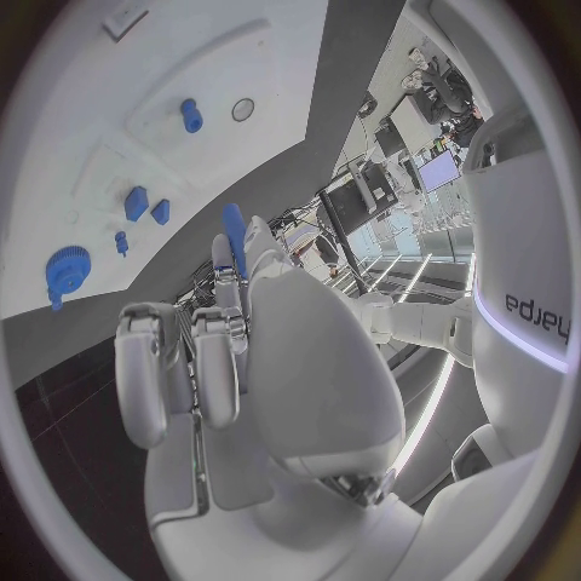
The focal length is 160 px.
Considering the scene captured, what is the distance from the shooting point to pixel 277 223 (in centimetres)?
54.8

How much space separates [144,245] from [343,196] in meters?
1.383

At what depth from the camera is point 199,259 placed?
1.376 ft

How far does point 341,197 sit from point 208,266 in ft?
3.829

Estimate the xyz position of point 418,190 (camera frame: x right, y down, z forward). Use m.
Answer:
(2.511, -1.493, 2.250)

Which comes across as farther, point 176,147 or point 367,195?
point 367,195

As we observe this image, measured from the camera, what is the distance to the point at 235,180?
0.707ft

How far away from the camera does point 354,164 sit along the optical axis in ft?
3.535

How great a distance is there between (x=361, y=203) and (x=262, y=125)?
128.4 cm

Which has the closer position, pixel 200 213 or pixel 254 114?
pixel 254 114

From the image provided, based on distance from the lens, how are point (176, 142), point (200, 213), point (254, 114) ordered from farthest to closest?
point (200, 213), point (254, 114), point (176, 142)

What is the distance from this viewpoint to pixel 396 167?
2.389 meters

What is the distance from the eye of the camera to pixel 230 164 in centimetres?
17.4

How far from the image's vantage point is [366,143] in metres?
0.966

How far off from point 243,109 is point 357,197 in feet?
4.367

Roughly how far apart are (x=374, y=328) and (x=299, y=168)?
0.357 meters

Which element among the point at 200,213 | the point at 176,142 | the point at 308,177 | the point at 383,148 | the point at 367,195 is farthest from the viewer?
the point at 383,148

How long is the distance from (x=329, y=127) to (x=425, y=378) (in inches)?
143.43

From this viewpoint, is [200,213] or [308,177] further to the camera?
[308,177]

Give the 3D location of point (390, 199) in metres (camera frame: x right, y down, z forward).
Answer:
(0.880, -0.605, 1.118)

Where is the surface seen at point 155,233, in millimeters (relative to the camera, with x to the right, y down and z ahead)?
(-183, -64, 183)

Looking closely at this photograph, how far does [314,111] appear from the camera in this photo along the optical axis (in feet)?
0.542

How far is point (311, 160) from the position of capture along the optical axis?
291 mm
